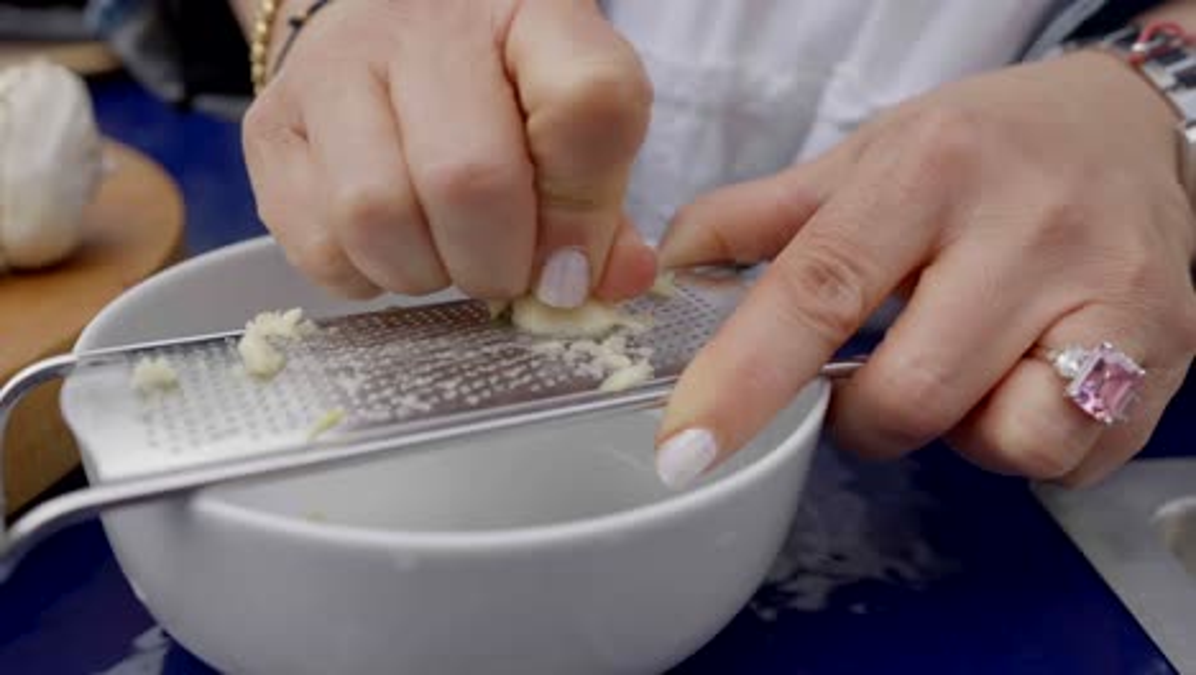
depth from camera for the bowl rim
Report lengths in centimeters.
about 35.3 cm
